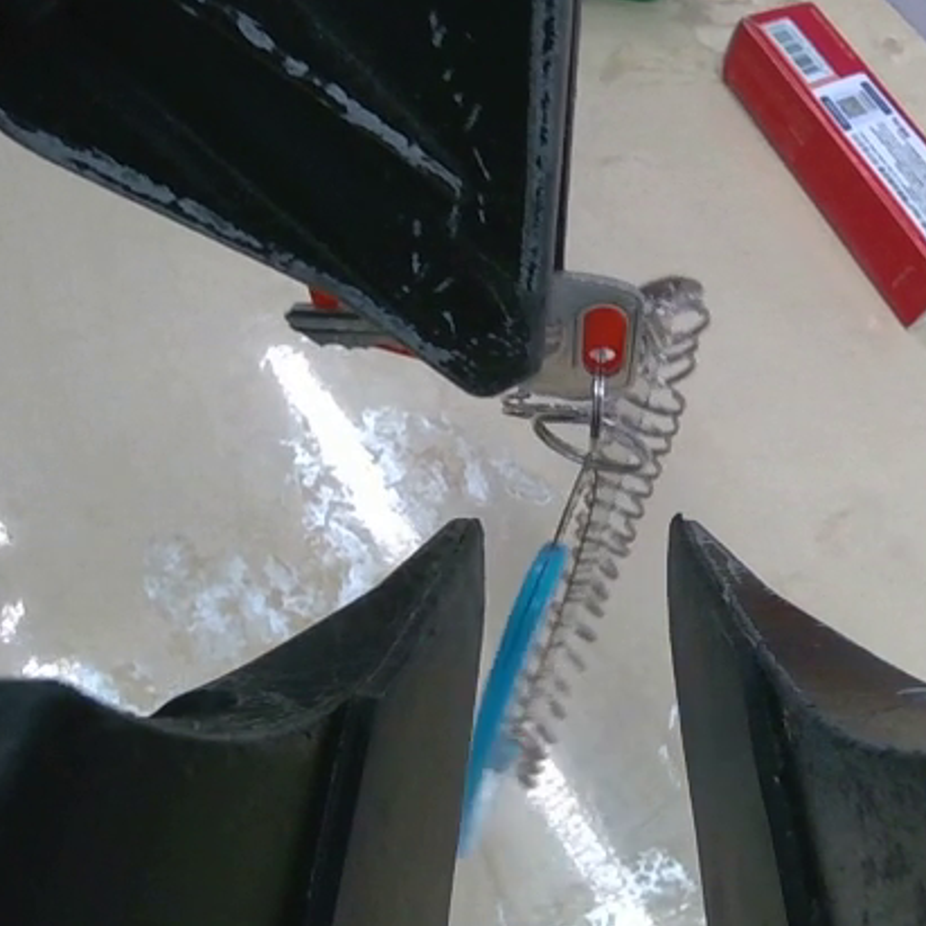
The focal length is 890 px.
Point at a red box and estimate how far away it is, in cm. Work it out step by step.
Location: (891, 197)
Edge pixels: (812, 195), (908, 117)
Size in the image = sqrt((908 - 812)**2 + (195 - 117)**2) = 124 px
True size ~ 6.2 cm
Depth = focal length * true size / size in the image = 890 * 6.2 / 124 = 44.5 cm
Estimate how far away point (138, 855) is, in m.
0.042
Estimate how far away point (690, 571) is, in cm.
12.2
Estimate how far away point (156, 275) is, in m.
0.410
